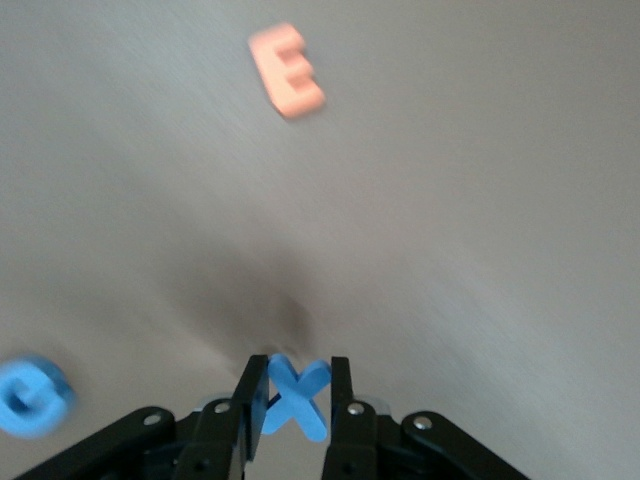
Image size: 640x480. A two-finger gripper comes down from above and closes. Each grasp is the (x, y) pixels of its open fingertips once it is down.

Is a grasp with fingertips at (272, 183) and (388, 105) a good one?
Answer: No

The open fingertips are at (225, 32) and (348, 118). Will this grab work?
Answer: Yes

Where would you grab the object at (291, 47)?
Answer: [[241, 95], [333, 57]]

